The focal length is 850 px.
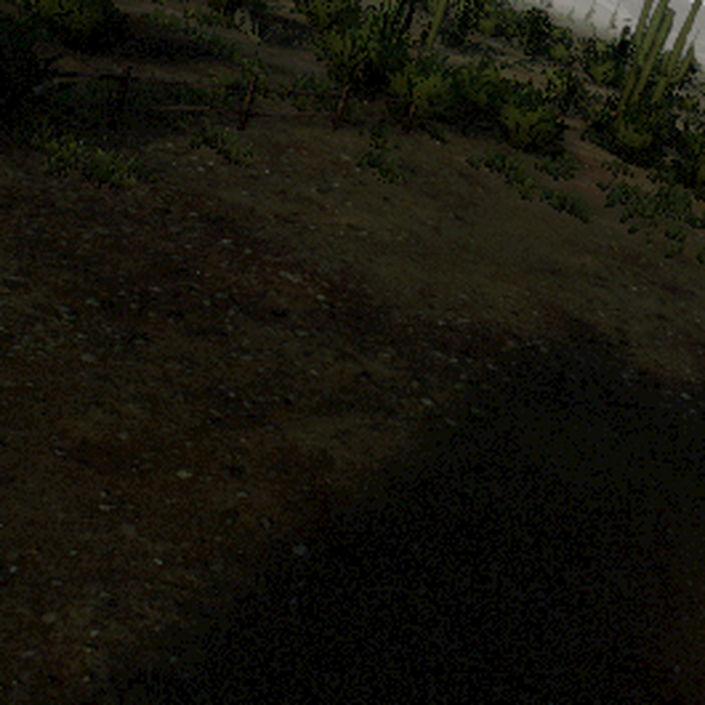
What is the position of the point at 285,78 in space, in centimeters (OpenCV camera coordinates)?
(-147, -653, 2023)

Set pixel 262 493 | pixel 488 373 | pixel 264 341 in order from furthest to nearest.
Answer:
pixel 488 373
pixel 264 341
pixel 262 493

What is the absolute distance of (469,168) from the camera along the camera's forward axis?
59.0 ft

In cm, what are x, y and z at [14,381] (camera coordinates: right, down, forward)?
(-237, 15, 692)

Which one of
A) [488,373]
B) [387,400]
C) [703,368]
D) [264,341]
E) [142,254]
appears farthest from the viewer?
[703,368]

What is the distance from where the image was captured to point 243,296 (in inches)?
369

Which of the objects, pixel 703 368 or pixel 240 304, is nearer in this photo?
pixel 240 304

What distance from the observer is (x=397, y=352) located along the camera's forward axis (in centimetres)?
895

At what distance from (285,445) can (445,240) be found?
7134mm

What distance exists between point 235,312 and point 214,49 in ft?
48.2

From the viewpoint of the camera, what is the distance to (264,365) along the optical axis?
7982 millimetres

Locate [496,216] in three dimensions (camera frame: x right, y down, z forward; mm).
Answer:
(2718, -2569, 15556)

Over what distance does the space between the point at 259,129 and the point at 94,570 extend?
11.5 m

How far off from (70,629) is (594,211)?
1608 cm

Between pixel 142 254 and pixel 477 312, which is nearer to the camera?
pixel 142 254

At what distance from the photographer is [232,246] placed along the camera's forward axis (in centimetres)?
1057

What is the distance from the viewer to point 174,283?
925 centimetres

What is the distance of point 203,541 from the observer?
5.84 meters

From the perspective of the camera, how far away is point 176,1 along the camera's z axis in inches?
1152

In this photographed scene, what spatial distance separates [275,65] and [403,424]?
54.0ft

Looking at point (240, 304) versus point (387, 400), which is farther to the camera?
point (240, 304)

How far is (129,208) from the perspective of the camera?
10840 mm

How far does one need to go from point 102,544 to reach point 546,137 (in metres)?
18.1
